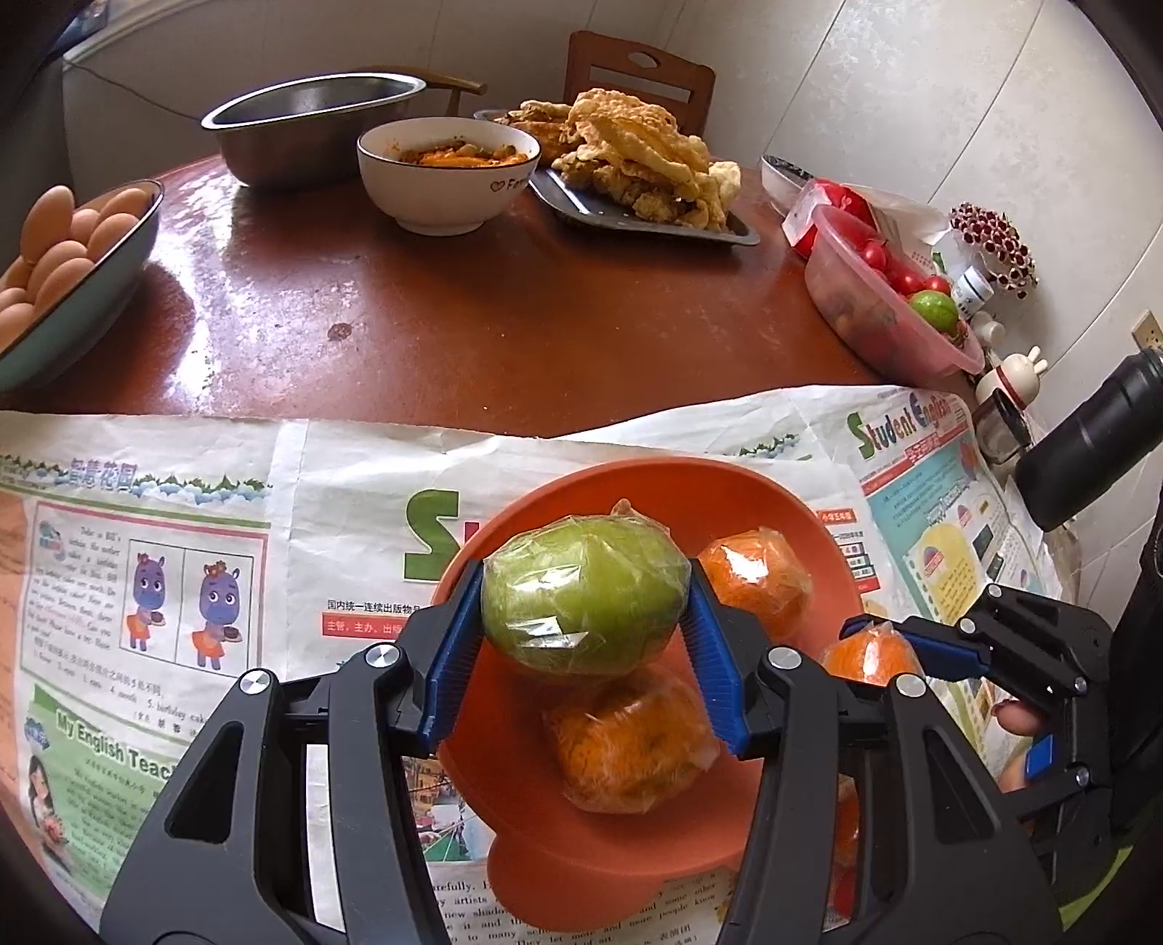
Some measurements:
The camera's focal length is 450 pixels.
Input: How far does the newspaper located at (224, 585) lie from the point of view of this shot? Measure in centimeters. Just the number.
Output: 11.1
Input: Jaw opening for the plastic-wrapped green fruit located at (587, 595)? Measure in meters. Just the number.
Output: 0.049
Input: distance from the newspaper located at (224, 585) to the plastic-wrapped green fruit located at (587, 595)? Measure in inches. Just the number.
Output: 4.9
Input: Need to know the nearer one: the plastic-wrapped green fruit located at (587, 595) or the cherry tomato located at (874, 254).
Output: plastic-wrapped green fruit
